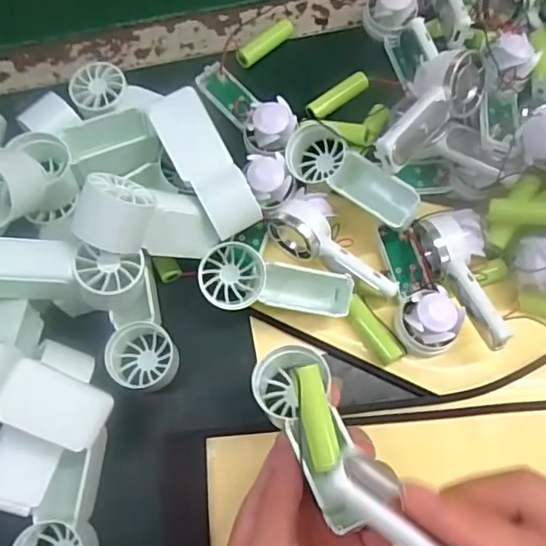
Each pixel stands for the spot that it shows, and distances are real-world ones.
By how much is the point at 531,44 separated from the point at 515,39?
0.046 feet

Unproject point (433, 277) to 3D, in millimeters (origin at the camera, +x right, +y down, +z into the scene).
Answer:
(105, 3, 357)

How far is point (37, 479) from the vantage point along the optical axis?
29.9cm

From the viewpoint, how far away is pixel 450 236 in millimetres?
338

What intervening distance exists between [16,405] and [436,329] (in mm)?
236

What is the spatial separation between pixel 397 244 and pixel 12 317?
0.807ft

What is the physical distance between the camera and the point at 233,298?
35.3cm

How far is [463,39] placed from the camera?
1.233 feet

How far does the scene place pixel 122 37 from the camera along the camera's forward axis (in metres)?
0.43

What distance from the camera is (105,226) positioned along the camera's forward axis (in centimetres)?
29.1

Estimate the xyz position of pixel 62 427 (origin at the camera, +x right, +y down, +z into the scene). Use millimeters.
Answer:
(-112, 82, 289)

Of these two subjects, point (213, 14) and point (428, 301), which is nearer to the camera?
point (428, 301)

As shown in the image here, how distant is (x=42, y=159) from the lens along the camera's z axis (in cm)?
36.0

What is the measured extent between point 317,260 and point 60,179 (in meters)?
0.17

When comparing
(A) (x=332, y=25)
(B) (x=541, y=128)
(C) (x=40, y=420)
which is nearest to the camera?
(C) (x=40, y=420)

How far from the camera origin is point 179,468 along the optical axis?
33.6 cm

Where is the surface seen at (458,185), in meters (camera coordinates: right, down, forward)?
(0.129, -0.061, 0.377)

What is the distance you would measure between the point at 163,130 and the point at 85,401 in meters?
0.17

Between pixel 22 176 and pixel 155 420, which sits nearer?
pixel 22 176

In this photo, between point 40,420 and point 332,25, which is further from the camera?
point 332,25

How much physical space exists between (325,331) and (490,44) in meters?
0.22

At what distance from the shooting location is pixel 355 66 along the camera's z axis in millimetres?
428

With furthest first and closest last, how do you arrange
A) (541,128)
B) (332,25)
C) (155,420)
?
(332,25) → (155,420) → (541,128)
